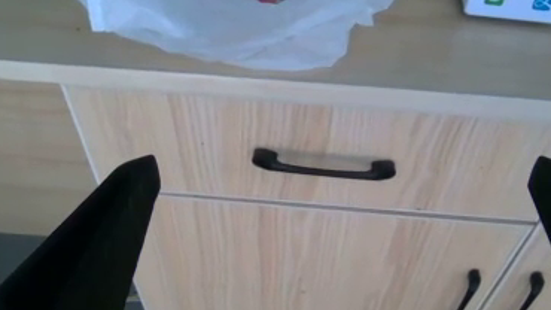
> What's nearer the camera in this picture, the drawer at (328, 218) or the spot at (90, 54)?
Should be the spot at (90, 54).
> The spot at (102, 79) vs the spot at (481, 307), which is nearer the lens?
I'd say the spot at (102, 79).
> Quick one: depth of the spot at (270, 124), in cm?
The camera is 43.3 cm from the spot at (270, 124).
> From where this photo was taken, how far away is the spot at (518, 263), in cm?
52.9 cm from the camera.
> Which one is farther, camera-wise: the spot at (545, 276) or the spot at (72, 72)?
I'd go with the spot at (545, 276).
